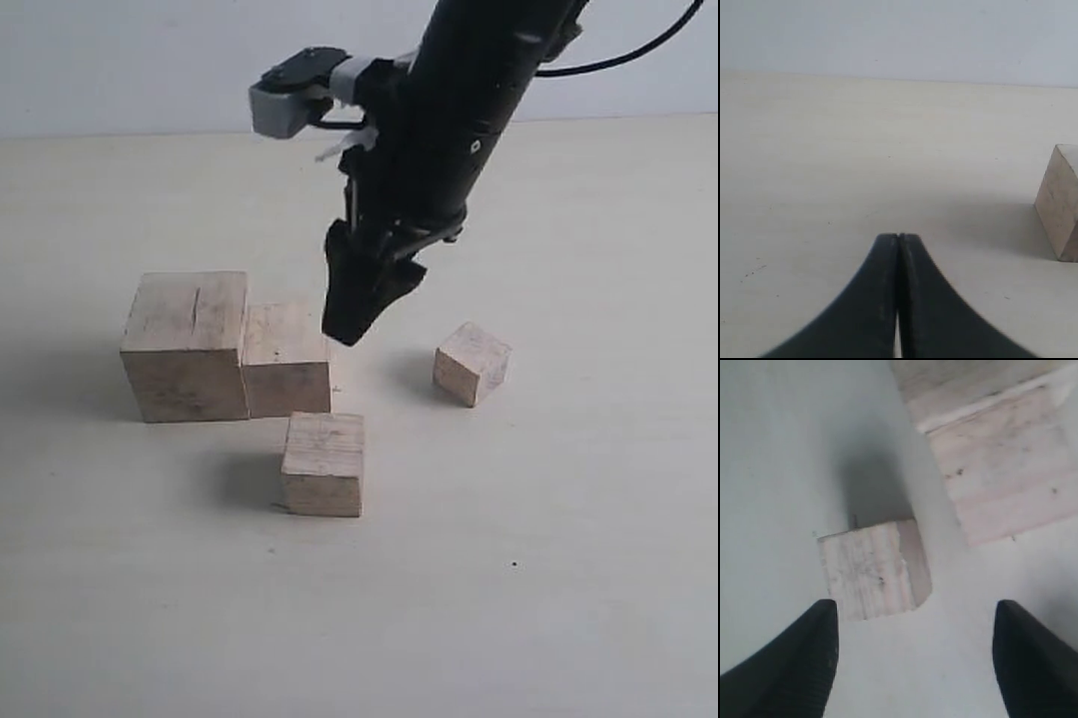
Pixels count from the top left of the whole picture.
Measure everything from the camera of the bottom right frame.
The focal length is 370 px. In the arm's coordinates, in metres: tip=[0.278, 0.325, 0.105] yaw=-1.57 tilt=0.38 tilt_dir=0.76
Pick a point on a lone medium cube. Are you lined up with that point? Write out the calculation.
Lone medium cube: pixel (873, 569)
Spot straight below the gripper: (964, 562)
Gap right in the image: about -0.044 m
Gap up in the image: about 0.002 m
Image right, in the arm's axes = (cos(yaw), sin(yaw)) = (cos(-1.57), sin(-1.57)) = (0.001, -1.000)
Image up, in the arm's axes = (-sin(yaw), cos(yaw)) = (1.000, 0.001)
Move = gap right * image right + gap up * image up = -0.044 * (0.001, -1.000) + 0.002 * (1.000, 0.001) = (0.002, 0.044) m
Goal = tip + move = (0.278, 0.325) + (0.002, 0.044) = (0.280, 0.369) m
Length of the move = sqrt(0.002^2 + 0.044^2) = 0.044 m
Lined up (within 0.02 m)? 0.044 >= 0.02, so no
